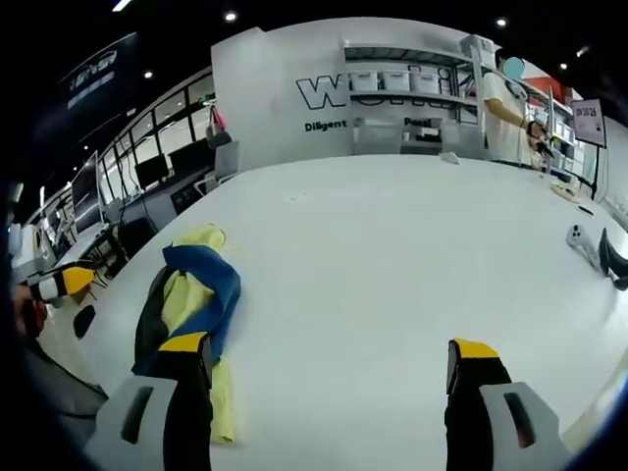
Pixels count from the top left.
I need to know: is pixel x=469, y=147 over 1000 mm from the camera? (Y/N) Y
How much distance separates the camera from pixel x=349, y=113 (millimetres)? 1785 mm
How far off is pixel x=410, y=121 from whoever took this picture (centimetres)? 218.7 cm
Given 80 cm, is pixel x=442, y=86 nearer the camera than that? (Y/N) N
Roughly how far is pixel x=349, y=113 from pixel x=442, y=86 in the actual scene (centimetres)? 155.0 cm
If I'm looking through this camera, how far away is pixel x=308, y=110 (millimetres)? 2232 mm
